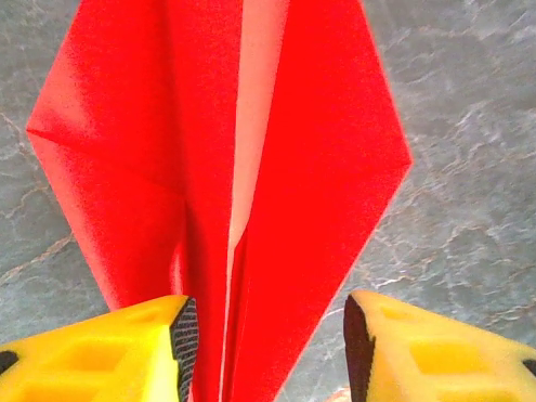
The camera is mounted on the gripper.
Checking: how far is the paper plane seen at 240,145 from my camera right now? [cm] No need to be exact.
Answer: 13 cm
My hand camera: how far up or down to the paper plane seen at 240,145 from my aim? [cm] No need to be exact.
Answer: 2 cm up
